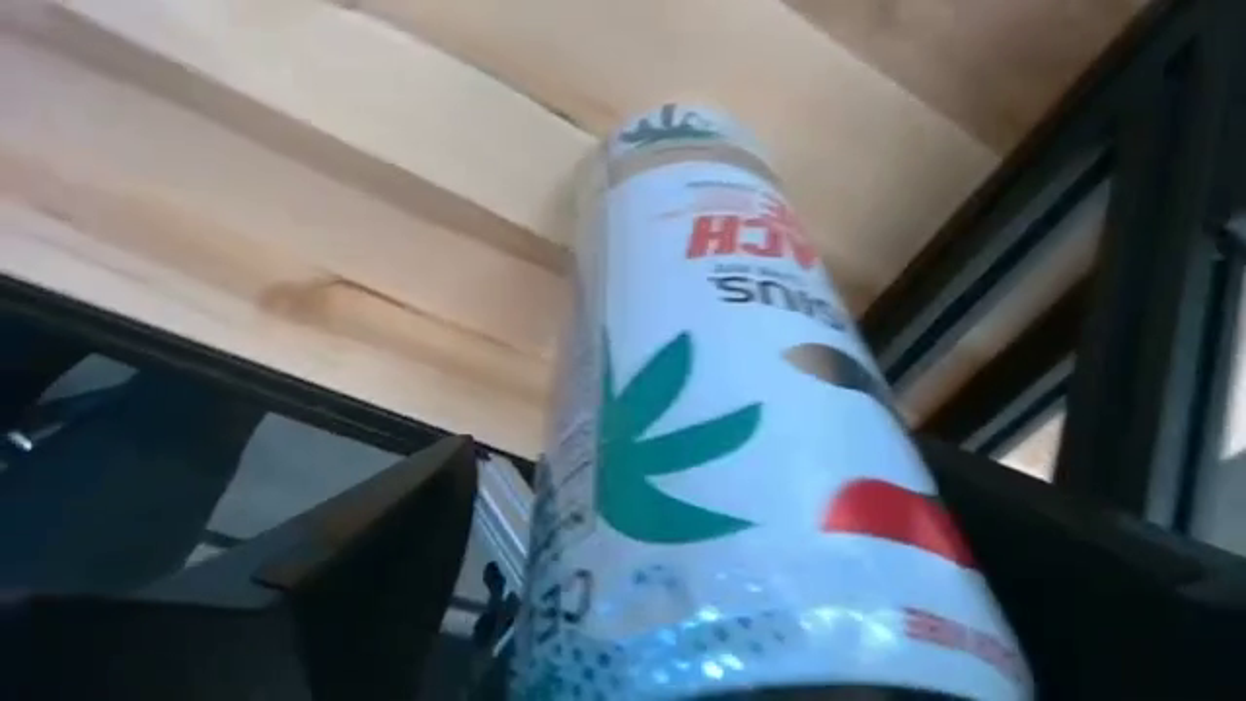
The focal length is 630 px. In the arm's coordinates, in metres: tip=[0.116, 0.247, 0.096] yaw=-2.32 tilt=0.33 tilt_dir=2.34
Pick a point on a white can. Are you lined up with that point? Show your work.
White can: pixel (731, 448)
Going straight down, the gripper lands at: (676, 183)
Gap right in the picture ~ 0.002 m
Gap up in the picture ~ 0.025 m (measured in the arm's xy plane; from this camera angle, the point appears below the landing spot)
Picture right, in the arm's axes = (cos(yaw), sin(yaw)) = (cos(-2.32), sin(-2.32)) = (-0.681, -0.732)
Picture up, in the arm's axes = (-sin(yaw), cos(yaw)) = (0.732, -0.681)
Move = gap right * picture right + gap up * picture up = 0.002 * (-0.681, -0.732) + 0.025 * (0.732, -0.681) = (0.017, -0.018) m
New position = tip + move = (0.116, 0.247) + (0.017, -0.018) = (0.133, 0.229) m
Length of the move = sqrt(0.017**2 + (-0.018)**2) = 0.025 m
Lined up (within 0.02 m)? 0.025 >= 0.02, so no
